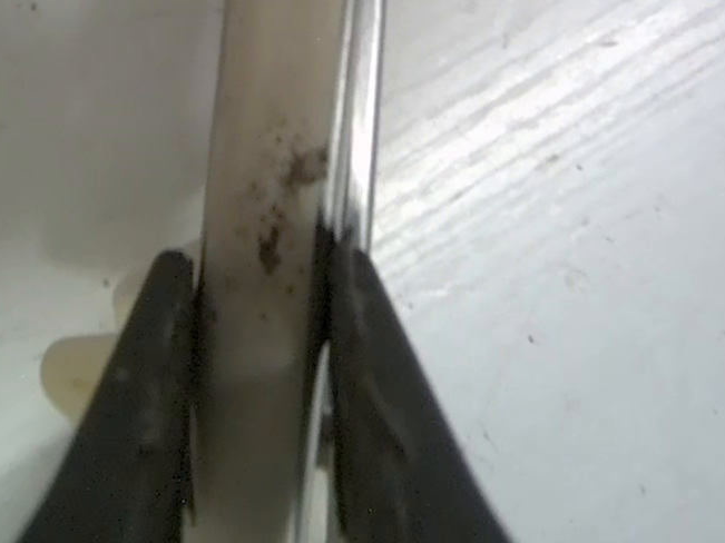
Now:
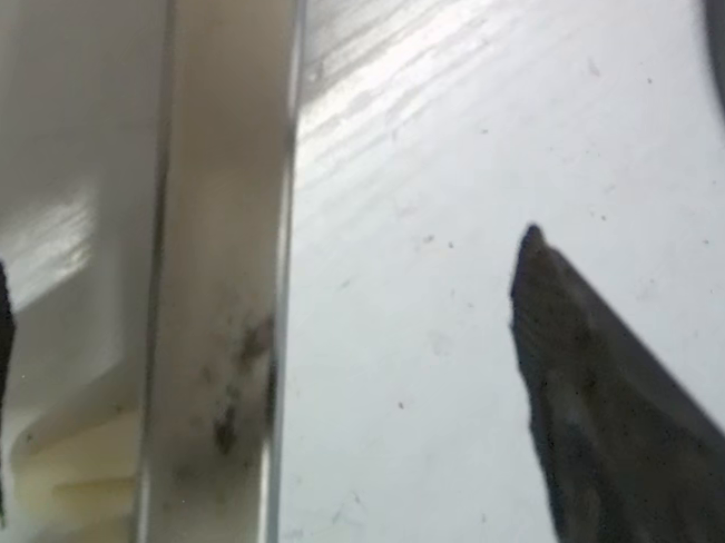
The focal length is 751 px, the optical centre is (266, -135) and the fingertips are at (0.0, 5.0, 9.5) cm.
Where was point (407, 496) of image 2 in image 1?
[544, 444]
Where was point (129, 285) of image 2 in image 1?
[203, 117]
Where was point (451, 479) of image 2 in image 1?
[599, 435]
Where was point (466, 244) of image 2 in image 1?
[599, 164]
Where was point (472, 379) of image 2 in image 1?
[621, 323]
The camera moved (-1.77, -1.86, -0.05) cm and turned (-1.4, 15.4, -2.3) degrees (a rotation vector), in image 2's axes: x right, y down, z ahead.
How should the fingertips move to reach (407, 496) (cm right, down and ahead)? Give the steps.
In image 1: (544, 444)
Lens distortion: small
With the camera's turn undone = (544, 444) rotated by (1.4, -15.4, 2.3) degrees = (307, 391)
Disparity in y = 391 - 496 = -105 px
Pixels from centre = 391 - (-135) = 526 px
Depth = (focal length * move down - pixels from centre * move ahead) / disparity = (751 * (-1.86) - 526 * (-0.05)) / (-105) = (-1396.86 - (-26.3)) / (-105) = -1370.56 / (-105) = 13.1 cm
Right of the camera ~ 2.5 cm
Down from the camera ~ 10.4 cm
Offset = (right, down, depth) - fingertips = (2.5, 10.4, 13.1) - (0.0, 5.0, 9.5) = (2.5, 5.4, 3.6) cm
Between the fingers? no
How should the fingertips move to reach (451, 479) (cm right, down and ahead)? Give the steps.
In image 1: (599, 435)
Lens distortion: small, but non-square pixels can throw off triangulation
Estimated depth ~ 14.2 cm
Right of the camera ~ 3.5 cm
Down from the camera ~ 10.9 cm
Offset = (right, down, depth) - fingertips = (3.5, 10.9, 14.2) - (0.0, 5.0, 9.5) = (3.5, 5.9, 4.7) cm
Between the fingers? no
